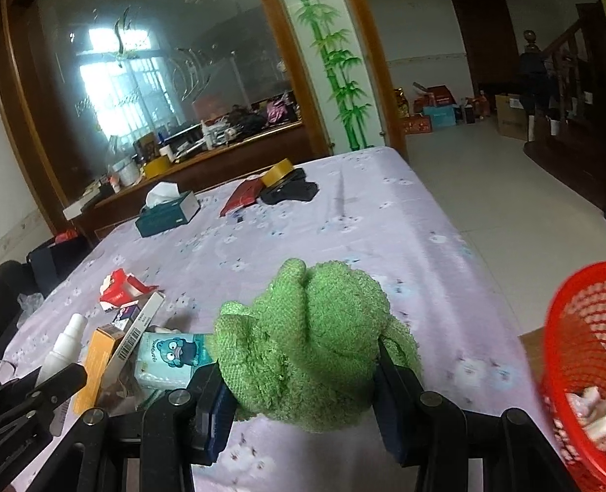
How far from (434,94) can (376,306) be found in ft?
14.230

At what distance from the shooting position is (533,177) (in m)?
1.859

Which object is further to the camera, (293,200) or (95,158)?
(95,158)

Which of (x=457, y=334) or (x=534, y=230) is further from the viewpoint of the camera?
(x=534, y=230)

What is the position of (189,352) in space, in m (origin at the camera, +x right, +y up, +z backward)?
(-0.105, -0.097, -0.252)

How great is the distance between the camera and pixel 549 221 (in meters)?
1.382

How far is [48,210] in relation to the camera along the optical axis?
1216mm

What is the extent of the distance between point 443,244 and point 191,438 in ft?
1.010

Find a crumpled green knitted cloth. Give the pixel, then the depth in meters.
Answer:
(313, 345), 0.086 meters

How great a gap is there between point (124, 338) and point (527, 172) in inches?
107.66

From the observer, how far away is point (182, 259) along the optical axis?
19.48 inches

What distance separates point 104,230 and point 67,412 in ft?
3.826

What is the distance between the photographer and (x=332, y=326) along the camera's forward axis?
0.290ft

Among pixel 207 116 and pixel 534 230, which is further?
pixel 534 230

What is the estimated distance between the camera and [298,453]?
169 mm

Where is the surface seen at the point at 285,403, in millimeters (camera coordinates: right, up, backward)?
(-5, -47, -82)

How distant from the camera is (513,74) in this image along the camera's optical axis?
3.140m

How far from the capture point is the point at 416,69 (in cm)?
354.5
